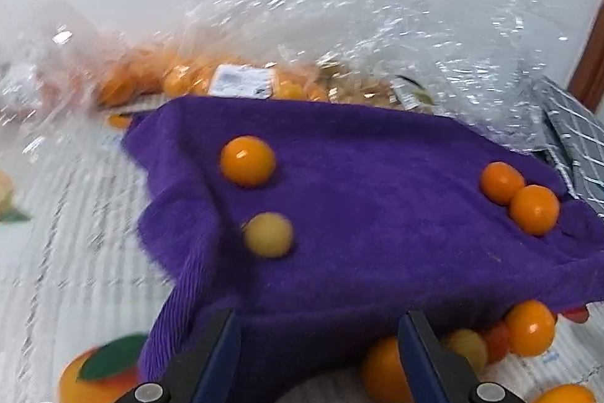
* **width (the pale yellow ball near (268, 233)):** 2.6cm
* **foreground pick, the purple towel near (375, 220) vs the pale yellow ball near (268, 233):** the pale yellow ball
* **the orange ball near (248, 162) width across:** 3.6cm
